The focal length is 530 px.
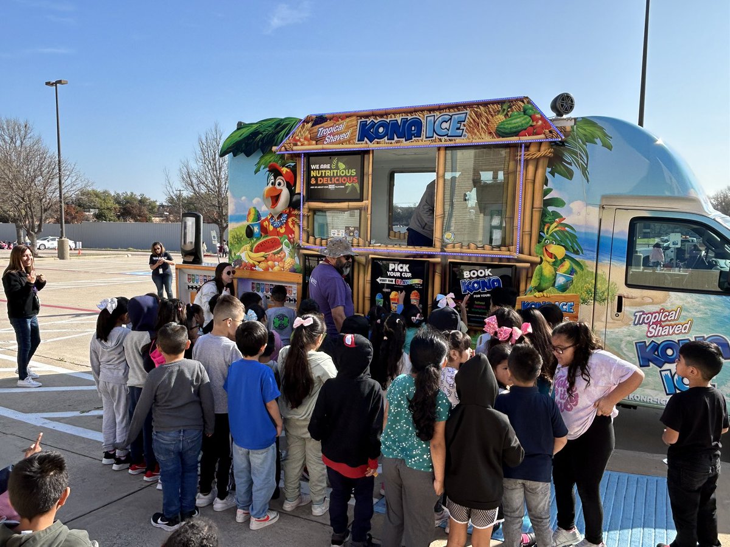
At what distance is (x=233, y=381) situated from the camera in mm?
3826

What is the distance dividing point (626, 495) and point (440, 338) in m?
2.52

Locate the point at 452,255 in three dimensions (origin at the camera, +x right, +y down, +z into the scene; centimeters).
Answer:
(97, -20, 588)

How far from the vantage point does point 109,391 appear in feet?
15.6

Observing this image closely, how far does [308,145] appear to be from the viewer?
6605mm

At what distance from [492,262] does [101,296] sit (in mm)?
14045

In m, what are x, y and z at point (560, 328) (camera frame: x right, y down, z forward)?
(1.28, 0.36, 3.48)

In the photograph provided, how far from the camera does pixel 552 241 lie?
5402 mm

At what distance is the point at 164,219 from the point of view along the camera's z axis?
67375 mm

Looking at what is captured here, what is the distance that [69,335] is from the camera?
34.8 ft

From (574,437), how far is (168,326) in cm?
284

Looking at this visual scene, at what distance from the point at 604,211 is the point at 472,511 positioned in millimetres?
3422

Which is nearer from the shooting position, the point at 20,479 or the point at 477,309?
the point at 20,479

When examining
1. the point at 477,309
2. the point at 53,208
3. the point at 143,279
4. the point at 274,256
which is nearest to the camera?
the point at 477,309

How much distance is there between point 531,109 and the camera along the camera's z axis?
211 inches

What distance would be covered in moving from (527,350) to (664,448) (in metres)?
3.47

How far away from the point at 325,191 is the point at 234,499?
375 centimetres

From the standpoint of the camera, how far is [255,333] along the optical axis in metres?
3.72

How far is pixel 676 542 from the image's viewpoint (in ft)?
11.4

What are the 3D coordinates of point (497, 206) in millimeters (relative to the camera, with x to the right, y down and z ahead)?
(1425, -724, 5711)

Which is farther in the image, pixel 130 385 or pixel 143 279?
pixel 143 279

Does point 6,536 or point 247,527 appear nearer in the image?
point 6,536

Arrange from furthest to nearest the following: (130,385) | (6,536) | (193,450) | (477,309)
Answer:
1. (477,309)
2. (130,385)
3. (193,450)
4. (6,536)
